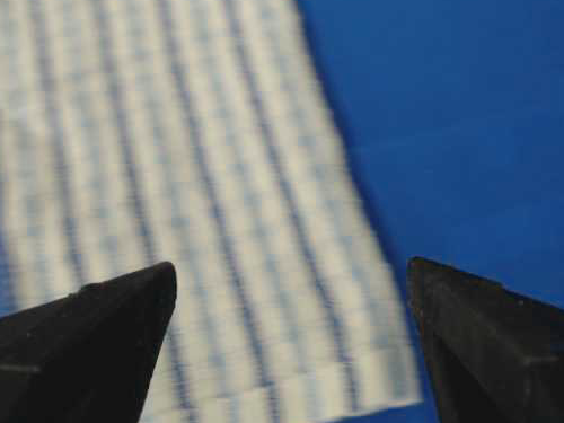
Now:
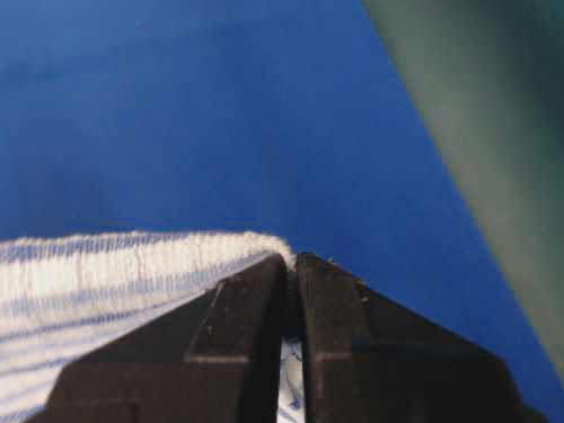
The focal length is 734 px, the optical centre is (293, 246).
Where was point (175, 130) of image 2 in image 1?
out of view
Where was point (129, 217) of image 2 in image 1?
out of view
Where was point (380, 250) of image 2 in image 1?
out of view
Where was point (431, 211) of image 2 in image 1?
out of view
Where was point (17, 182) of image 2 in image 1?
out of view
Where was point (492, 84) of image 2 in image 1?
out of view
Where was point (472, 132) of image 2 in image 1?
out of view
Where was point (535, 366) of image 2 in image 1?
out of view
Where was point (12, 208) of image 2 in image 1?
out of view
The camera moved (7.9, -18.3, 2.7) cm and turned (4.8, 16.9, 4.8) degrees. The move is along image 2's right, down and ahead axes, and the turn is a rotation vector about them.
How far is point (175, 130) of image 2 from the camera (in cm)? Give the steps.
In image 1: out of view, so can't triangulate
Depth by eye ≈ 37.6 cm
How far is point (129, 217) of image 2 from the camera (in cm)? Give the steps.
In image 1: out of view, so can't triangulate
Depth by eye ≈ 35.0 cm
